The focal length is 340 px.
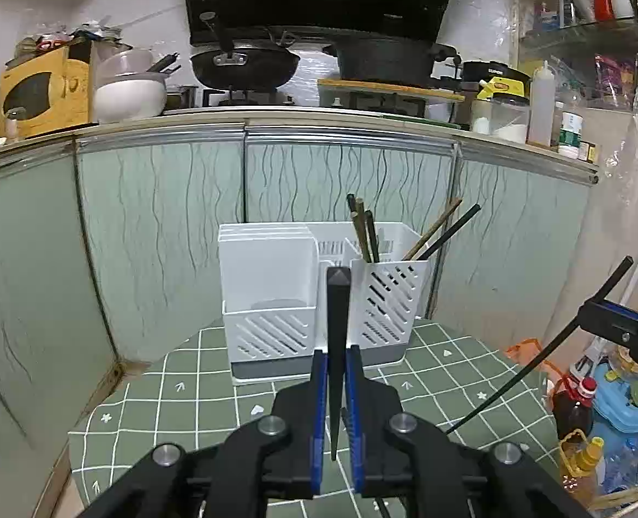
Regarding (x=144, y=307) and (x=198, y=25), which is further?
(x=198, y=25)

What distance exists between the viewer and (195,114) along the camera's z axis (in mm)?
633

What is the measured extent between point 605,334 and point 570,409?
62.9 cm

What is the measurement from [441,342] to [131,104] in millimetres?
795

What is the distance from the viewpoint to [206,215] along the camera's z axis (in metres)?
0.718

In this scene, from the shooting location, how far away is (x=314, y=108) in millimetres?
719

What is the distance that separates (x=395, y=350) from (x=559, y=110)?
0.829m

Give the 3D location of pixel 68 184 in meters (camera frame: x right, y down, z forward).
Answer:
(-0.613, -0.192, 0.640)

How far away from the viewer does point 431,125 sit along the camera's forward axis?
2.119 ft

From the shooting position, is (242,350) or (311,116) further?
(311,116)

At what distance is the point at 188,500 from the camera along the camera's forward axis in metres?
0.058

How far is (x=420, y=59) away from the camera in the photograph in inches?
30.93

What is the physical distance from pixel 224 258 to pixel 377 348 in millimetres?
224

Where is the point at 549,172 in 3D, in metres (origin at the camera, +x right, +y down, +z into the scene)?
(0.558, -0.223, 0.659)

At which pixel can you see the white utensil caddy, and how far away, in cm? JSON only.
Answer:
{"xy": [274, 272], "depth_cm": 36.6}

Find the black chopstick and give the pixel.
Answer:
(337, 332)

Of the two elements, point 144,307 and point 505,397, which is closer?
point 505,397

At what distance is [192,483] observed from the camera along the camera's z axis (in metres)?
0.060

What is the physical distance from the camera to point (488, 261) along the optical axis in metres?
0.747
